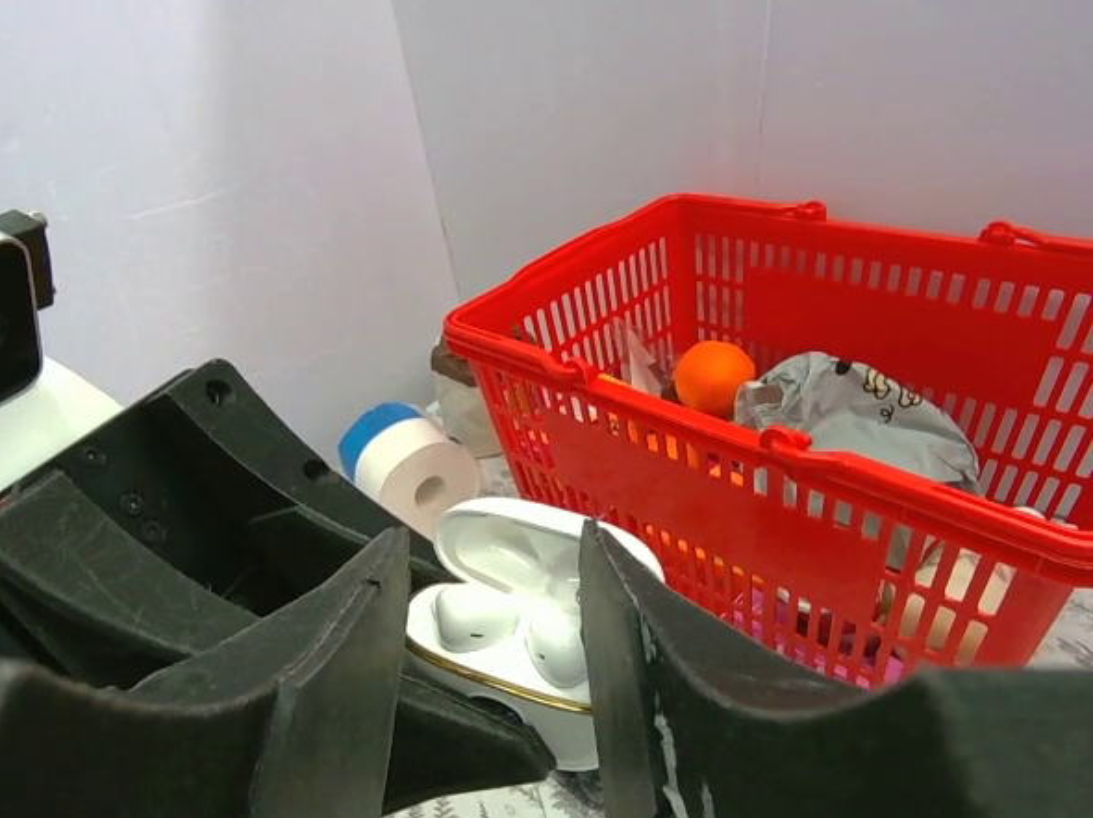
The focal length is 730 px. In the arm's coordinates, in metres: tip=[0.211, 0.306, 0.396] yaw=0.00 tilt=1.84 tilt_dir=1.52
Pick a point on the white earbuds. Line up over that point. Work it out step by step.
White earbuds: pixel (552, 644)
Spot straight below the gripper: (508, 602)
Gap right in the image ≈ 0.009 m
Gap up in the image ≈ -0.015 m
Image right, in the arm's axes = (cos(yaw), sin(yaw)) = (cos(0.00), sin(0.00)) = (1.000, 0.000)
Image up, in the arm's axes = (-sin(yaw), cos(yaw)) = (0.000, 1.000)
Move = gap right * image right + gap up * image up = 0.009 * (1.000, 0.000) + (-0.015) * (0.000, 1.000) = (0.009, -0.015) m
Target = tip + move = (0.211, 0.306) + (0.009, -0.015) = (0.220, 0.291) m
Length of the move = sqrt(0.009^2 + (-0.015)^2) = 0.017 m
Lined up to begin with (within 0.02 m)? 0.017 < 0.02, so yes
